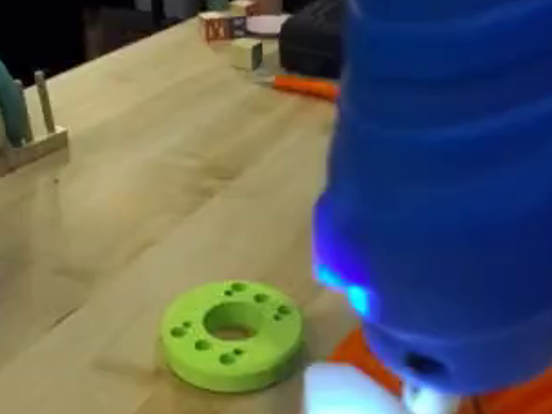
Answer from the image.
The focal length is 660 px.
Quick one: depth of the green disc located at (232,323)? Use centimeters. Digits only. 43.0
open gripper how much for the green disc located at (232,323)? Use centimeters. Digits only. 8.5
